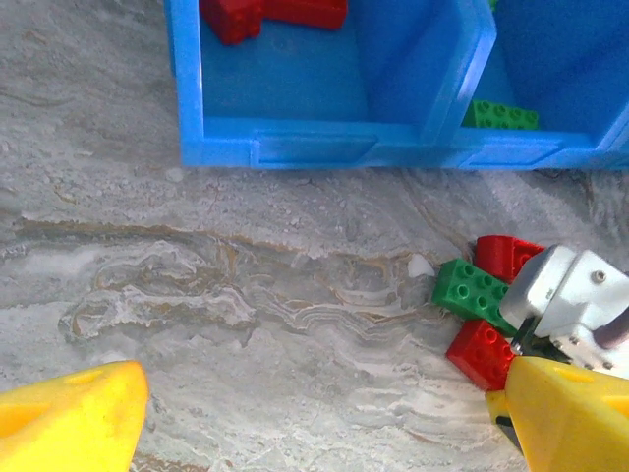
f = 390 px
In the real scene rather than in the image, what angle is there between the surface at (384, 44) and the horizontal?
89 degrees
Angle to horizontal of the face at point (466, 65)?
60 degrees
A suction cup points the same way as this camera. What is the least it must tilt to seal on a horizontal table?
23 degrees
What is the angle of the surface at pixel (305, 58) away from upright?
89 degrees
